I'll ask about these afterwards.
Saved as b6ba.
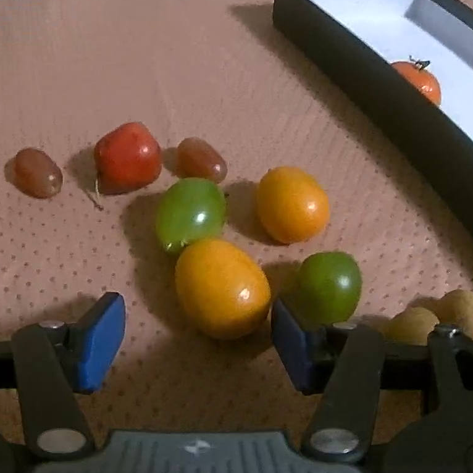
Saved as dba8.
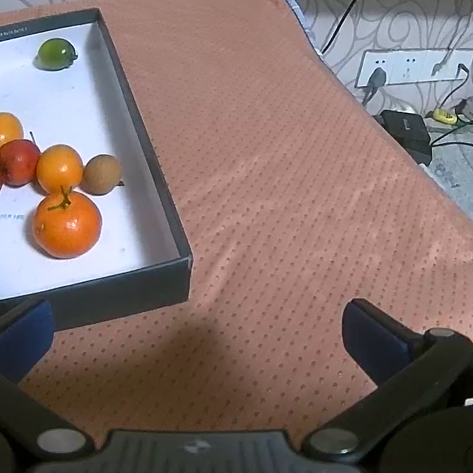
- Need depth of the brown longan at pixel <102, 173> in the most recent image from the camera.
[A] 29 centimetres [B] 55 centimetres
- [A] 29 centimetres
